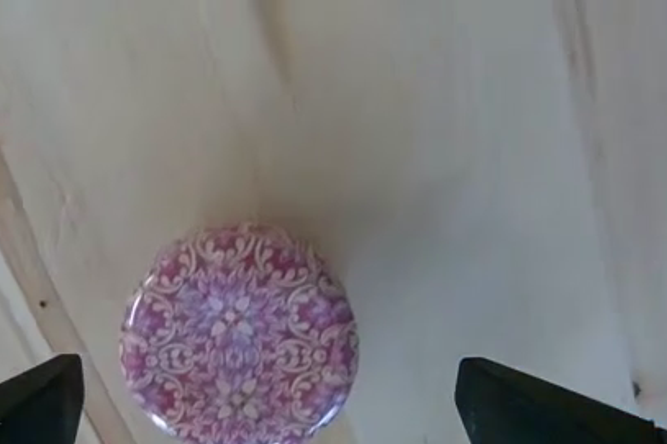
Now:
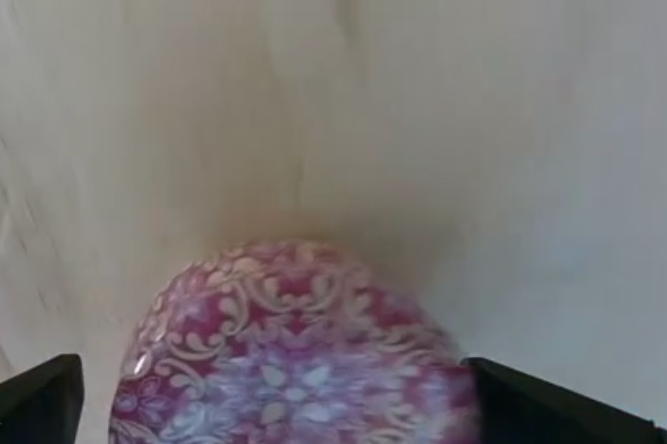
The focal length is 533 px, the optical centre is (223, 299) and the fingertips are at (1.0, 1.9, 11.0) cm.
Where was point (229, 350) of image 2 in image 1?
[186, 286]
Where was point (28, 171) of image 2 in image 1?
[76, 179]
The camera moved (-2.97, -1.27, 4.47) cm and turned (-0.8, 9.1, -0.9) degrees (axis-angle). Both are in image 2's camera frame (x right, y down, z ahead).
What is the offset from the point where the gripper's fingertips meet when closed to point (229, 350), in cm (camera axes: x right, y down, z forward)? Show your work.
Match in image 1: (186, 286)
Lens distortion: small
Without the rotation = (186, 286) rotated by (0.8, -9.1, 0.9) degrees = (99, 277)
Disparity in x = 99 - 229 = -130 px
Pixels from centre = 99 - 223 = -124 px
Depth = (focal length * move right - pixels from centre * move ahead) / disparity = (533 * (-2.97) - (-124) * 4.47) / (-130) = (-1583.01 - (-554.28)) / (-130) = -1028.73 / (-130) = 7.9 cm
Right of the camera = (x - centre x) * depth / focal length = (229 - 223) * 7.9 / 533 = 0.1 cm
Down from the camera = (y - centre y) * depth / focal length = (350 - 299) * 7.9 / 533 = 0.8 cm
Offset = (right, down, depth) - fingertips = (0.1, 0.8, 7.9) - (1.0, 1.9, 11.0) = (-0.9, -1.1, -3.1) cm
Would closing now pinch that exact spot? no
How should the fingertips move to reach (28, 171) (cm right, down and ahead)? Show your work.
Match in image 1: (76, 179)
Lens distortion: small
Without the rotation = (76, 179) rotated by (0.8, -9.1, 0.9) degrees = (-19, 161)
Disparity in x = -19 - 28 = -47 px
Pixels from centre = -19 - 223 = -242 px
Depth = (focal length * move right - pixels from centre * move ahead) / disparity = (533 * (-2.97) - (-242) * 4.47) / (-47) = (-1583.01 - (-1081.74)) / (-47) = -501.27 / (-47) = 10.7 cm
Right of the camera = (x - centre x) * depth / focal length = (28 - 223) * 10.7 / 533 = -3.9 cm
Down from the camera = (y - centre y) * depth / focal length = (171 - 299) * 10.7 / 533 = -2.6 cm
Offset = (right, down, depth) - fingertips = (-3.9, -2.6, 10.7) - (1.0, 1.9, 11.0) = (-4.9, -4.5, -0.3) cm
Would closing now pinch that exact spot? no
